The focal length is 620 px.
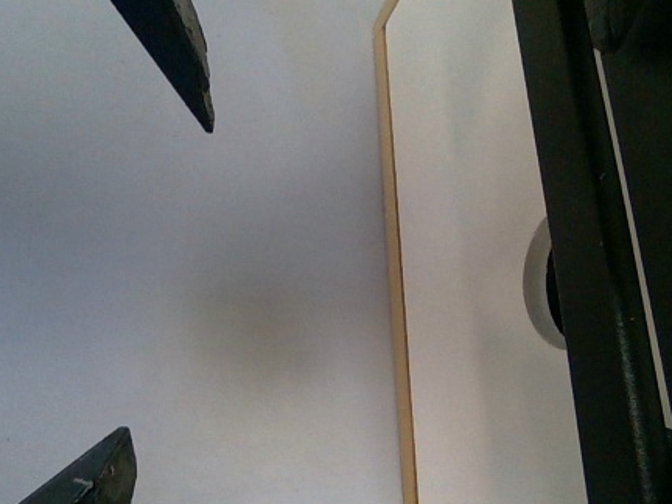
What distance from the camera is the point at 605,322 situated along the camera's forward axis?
99mm

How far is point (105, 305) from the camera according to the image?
23.2 centimetres

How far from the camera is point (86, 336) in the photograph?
22.5 centimetres

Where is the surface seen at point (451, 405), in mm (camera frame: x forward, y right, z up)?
(213, 40, -53)

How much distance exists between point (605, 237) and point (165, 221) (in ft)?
0.615

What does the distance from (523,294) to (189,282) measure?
13.1 centimetres

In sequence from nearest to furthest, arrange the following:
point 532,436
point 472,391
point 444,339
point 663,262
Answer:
point 663,262 < point 532,436 < point 472,391 < point 444,339

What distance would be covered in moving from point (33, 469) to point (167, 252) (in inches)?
3.66

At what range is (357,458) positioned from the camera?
241 mm

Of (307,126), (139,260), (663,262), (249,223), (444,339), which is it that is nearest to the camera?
(663,262)

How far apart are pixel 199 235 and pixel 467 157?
11.0 centimetres

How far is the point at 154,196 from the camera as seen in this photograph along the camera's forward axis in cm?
25.4

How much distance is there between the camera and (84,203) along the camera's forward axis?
0.244 m

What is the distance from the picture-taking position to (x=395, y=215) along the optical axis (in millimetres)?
274

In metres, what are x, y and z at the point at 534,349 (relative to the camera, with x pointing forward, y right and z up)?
(0.171, 0.055, -0.027)

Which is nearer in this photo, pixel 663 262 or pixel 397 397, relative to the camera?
pixel 663 262

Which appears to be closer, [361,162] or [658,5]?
[658,5]

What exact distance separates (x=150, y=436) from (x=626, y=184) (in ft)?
0.584

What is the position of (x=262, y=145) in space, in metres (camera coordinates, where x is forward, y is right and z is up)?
(0.279, -0.033, 0.047)

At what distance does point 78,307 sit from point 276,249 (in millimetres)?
82

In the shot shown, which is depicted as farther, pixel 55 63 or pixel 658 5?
pixel 55 63

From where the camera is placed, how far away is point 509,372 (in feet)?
0.595

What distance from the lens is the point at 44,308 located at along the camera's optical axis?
224mm
